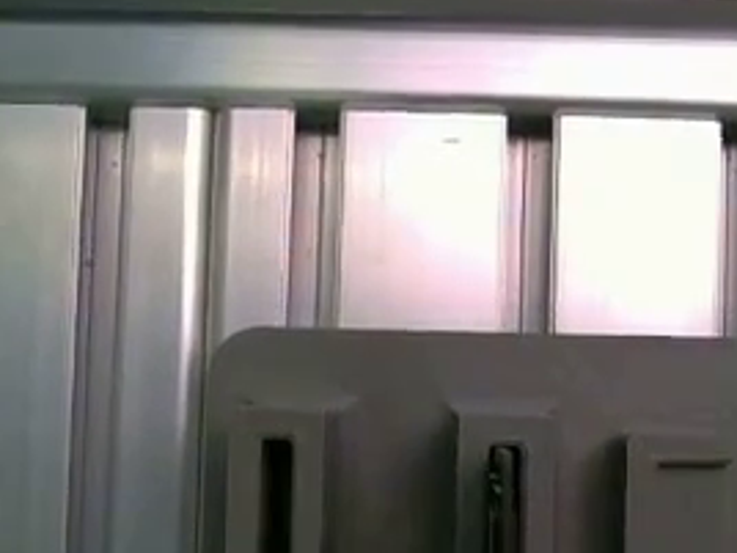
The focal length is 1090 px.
I'd like the distance from the camera to pixel 424,9. (in inches) Format: JSON
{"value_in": 8.1}

I'd like the distance from the camera to pixel 361,155. (in inches) Format: JSON
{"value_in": 8.0}

I'd like the distance from the camera to pixel 562,17. (in inches) Format: JSON
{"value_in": 8.1}

I'd like the distance from the camera to pixel 655,394. (in inches) Format: JSON
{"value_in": 7.5}

I'd like the distance from the camera to pixel 702,306. (in inches) Format: JSON
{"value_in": 7.8}

I'd like the distance from the camera to pixel 691,158. (in inches) Format: JSON
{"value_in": 7.9}

